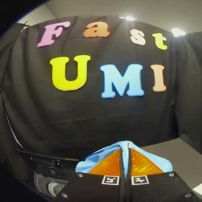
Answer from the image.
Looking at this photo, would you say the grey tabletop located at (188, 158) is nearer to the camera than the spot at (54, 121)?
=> Yes
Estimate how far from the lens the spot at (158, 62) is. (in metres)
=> Roughly 0.802 metres
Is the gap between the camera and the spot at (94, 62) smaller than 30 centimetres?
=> No
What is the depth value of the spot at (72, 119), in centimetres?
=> Roughly 79.0 centimetres
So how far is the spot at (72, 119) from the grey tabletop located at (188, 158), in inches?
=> Roughly 31.2 inches
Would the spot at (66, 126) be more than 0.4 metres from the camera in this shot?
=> Yes
